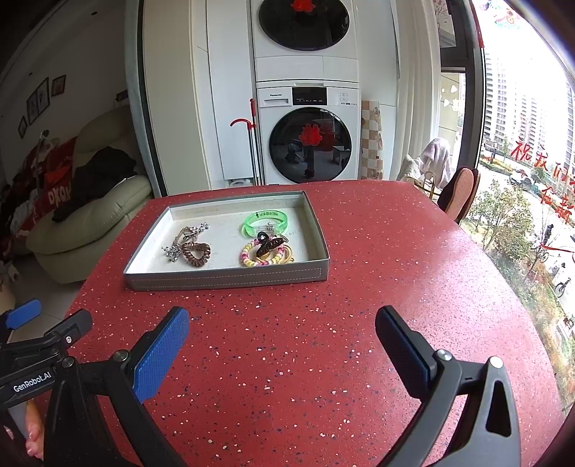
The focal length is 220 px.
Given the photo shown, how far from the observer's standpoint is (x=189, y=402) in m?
0.16

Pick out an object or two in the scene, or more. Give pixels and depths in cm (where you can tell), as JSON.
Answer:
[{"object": "green bangle", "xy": [267, 220]}, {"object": "brown spiral hair tie", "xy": [196, 254]}, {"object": "grey tray", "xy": [226, 278], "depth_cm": 26.8}, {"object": "chair", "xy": [461, 194], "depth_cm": 62.5}, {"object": "red speckled table", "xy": [323, 341], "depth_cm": 21.4}, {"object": "pale green sofa", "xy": [86, 223]}]

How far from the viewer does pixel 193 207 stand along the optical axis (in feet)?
1.41

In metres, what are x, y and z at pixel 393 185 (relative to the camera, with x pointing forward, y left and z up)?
(0.527, -0.302, 0.160)

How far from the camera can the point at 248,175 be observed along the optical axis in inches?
53.42

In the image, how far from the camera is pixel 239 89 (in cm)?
101.5

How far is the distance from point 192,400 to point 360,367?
0.17 meters

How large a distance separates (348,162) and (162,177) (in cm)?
110.2

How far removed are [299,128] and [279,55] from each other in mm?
464

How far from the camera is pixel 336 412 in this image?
0.492ft

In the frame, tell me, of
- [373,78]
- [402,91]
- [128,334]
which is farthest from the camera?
[373,78]

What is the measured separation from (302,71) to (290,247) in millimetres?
1131

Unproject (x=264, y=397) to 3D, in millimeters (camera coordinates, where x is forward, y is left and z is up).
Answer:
(168, 16, -140)

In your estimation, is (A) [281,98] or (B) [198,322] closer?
(B) [198,322]

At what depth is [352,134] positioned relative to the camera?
1.17 m

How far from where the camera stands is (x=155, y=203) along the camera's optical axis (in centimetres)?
54.1

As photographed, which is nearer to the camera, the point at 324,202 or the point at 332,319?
the point at 332,319

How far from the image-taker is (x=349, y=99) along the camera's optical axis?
102.9 cm
